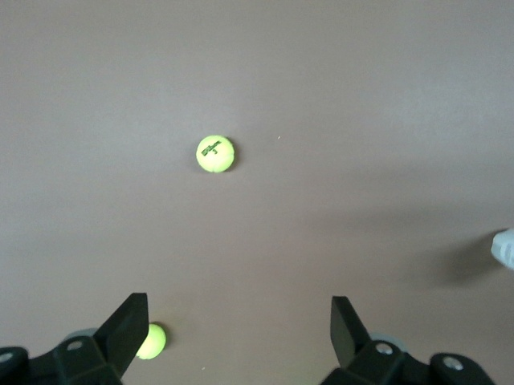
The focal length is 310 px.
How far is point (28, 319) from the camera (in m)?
0.70
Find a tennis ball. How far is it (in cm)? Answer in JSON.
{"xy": [214, 151], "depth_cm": 55.1}
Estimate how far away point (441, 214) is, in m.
0.60
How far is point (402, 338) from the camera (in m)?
0.65
